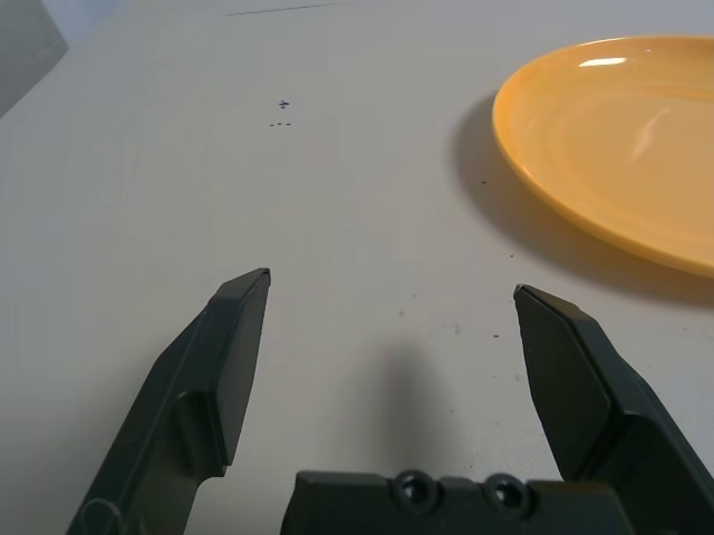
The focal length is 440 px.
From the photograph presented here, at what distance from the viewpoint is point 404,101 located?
27.3 centimetres

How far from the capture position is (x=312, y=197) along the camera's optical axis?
0.23 m

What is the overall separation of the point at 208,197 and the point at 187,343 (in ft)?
0.53

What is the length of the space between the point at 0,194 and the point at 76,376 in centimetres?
15.2

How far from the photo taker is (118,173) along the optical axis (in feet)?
0.83

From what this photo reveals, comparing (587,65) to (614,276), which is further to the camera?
(587,65)

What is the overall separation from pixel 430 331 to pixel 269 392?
0.07m

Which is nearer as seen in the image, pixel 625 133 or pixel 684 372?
pixel 684 372

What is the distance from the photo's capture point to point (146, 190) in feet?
0.80

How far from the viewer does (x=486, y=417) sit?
5.84 inches

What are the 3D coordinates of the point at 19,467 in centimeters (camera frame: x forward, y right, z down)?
(15.2, -11.7, 6.9)

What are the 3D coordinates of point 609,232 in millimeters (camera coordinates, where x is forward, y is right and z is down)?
(174, 101, -15)

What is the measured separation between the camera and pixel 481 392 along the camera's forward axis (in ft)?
0.50

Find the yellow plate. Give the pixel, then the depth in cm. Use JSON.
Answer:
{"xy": [625, 144], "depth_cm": 22.5}

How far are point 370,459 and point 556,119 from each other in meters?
0.21

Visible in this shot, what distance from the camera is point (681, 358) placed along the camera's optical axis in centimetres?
15.5

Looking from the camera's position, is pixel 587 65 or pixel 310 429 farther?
pixel 587 65

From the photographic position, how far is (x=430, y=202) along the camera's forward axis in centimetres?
21.5
